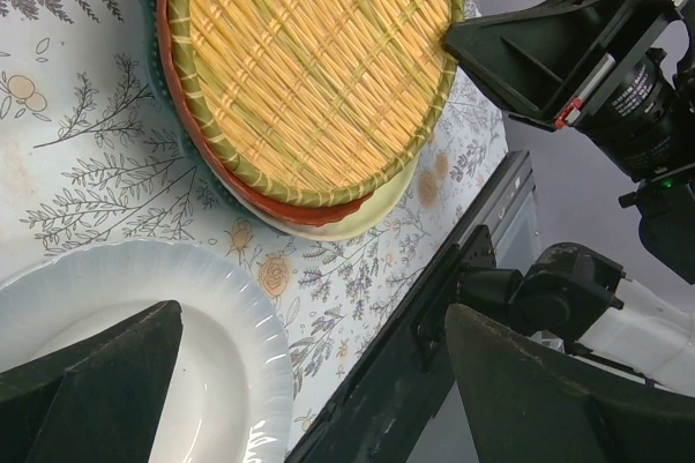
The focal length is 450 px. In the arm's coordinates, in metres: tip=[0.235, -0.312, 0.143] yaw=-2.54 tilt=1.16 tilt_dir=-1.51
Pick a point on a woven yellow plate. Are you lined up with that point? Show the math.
Woven yellow plate: at (319, 79)
Going straight down, the gripper lands at: (128, 298)
Gap right in the image ~ 0.070 m
Gap up in the image ~ 0.118 m
Image right, in the arm's axes = (cos(yaw), sin(yaw)) = (cos(-2.54), sin(-2.54)) = (-0.824, -0.566)
Image up, in the arm's axes = (-sin(yaw), cos(yaw)) = (0.566, -0.824)
Move = gap right * image right + gap up * image up = 0.070 * (-0.824, -0.566) + 0.118 * (0.566, -0.824) = (0.009, -0.137) m
Goal = tip + move = (0.235, -0.312) + (0.009, -0.137) = (0.244, -0.449) m
Length of the move = sqrt(0.009**2 + (-0.137)**2) = 0.137 m
Lined up (within 0.02 m)? 0.137 >= 0.02, so no
